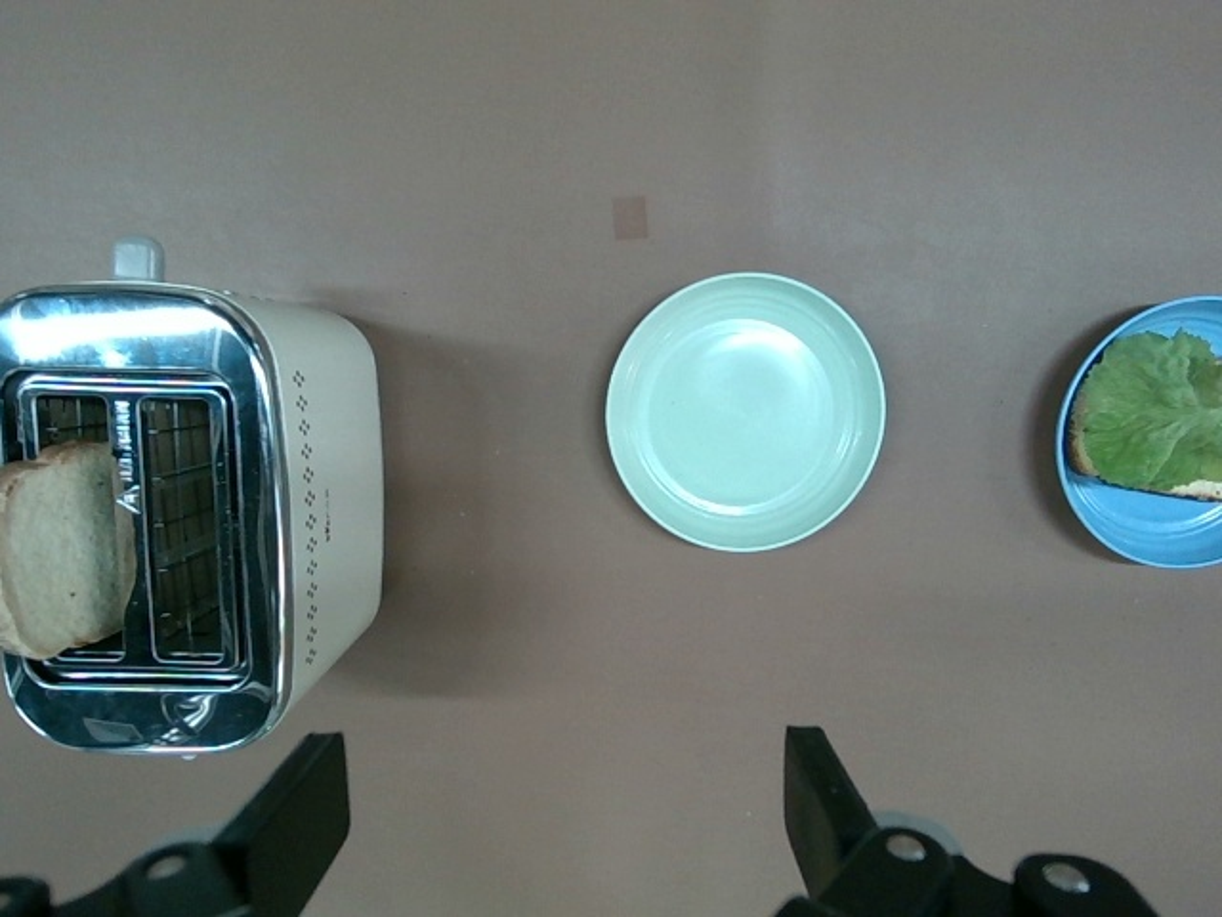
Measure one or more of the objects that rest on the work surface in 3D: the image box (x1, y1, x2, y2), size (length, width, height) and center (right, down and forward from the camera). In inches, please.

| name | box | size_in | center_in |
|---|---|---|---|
| mint green plate | [605, 273, 886, 552] | [7.7, 7.7, 0.7] | [3.8, -1.2, 21.3] |

